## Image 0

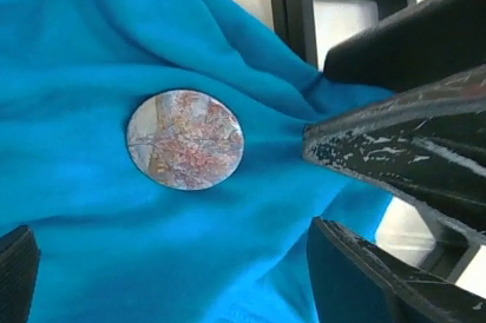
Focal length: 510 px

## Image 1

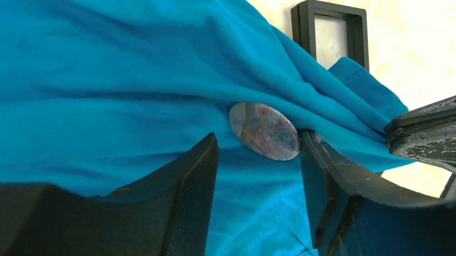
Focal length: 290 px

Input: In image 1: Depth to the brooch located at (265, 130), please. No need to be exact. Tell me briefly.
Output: The brooch located at (265, 130) has a depth from the camera of 14 cm.
